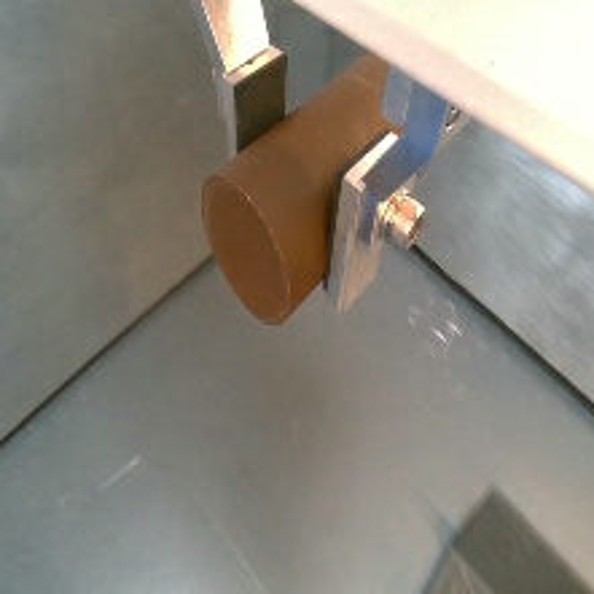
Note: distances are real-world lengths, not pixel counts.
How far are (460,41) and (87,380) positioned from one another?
0.310 meters

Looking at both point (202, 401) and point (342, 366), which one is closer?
point (202, 401)

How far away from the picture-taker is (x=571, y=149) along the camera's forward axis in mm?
64

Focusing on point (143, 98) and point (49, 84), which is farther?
point (143, 98)

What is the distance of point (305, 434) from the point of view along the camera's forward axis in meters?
0.306

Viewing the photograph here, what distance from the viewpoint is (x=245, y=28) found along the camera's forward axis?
13.4 cm

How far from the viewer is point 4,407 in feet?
0.893

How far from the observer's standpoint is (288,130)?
0.138m

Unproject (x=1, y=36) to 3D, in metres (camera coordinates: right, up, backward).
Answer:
(-0.190, 0.126, -0.262)

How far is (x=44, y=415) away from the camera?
11.43 inches

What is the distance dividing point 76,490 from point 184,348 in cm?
10.7

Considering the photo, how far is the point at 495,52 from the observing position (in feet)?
0.222

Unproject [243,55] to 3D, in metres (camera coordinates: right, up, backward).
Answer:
(-0.017, 0.058, -0.136)

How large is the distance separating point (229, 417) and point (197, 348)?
0.171 feet

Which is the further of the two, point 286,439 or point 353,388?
point 353,388

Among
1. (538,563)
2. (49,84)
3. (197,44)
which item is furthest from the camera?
(197,44)

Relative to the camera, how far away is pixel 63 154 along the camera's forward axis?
28.7cm

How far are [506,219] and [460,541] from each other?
0.201 m

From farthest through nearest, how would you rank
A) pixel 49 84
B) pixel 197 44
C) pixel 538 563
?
pixel 197 44, pixel 49 84, pixel 538 563

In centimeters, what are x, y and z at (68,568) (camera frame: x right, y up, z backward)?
(-14.3, -12.7, -24.8)

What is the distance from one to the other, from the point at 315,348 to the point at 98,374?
169 mm

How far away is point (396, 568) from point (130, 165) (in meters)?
0.286

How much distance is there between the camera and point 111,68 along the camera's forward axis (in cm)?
30.4
